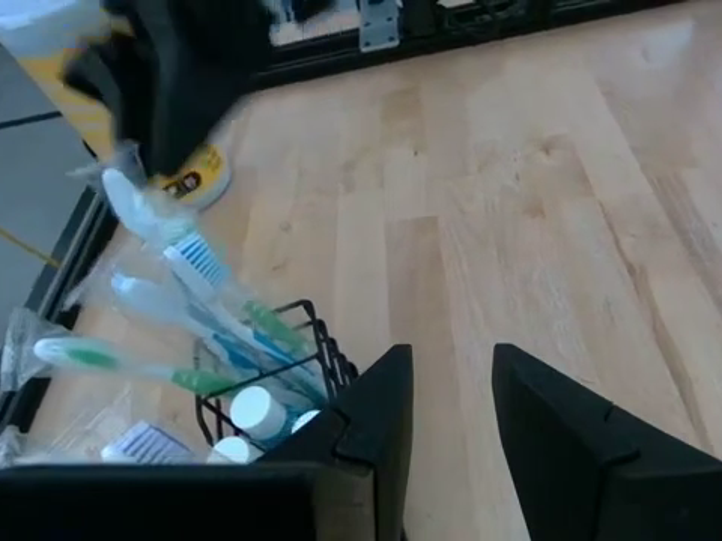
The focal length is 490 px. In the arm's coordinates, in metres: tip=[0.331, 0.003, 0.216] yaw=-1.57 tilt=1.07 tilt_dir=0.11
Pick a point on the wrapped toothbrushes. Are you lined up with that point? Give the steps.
Wrapped toothbrushes: at (130, 191)
Where the gripper would land, going straight down: below the picture
Offset right in the picture ≈ -0.137 m
Offset up in the picture ≈ 0.110 m
Picture right, in the arm's axes = (cos(yaw), sin(yaw)) = (cos(-1.57), sin(-1.57)) = (0.001, -1.000)
Picture up, in the arm's axes = (-sin(yaw), cos(yaw)) = (1.000, 0.001)
Move = offset right × picture right + offset up × picture up = -0.137 × (0.001, -1.000) + 0.110 × (1.000, 0.001) = (0.110, 0.137) m
New position = tip + move = (0.331, 0.003) + (0.110, 0.137) = (0.441, 0.140) m
Distance to move = √(0.110² + 0.137²) = 0.176 m
Lined up (within 0.02 m)? 0.176 ≥ 0.02, so no
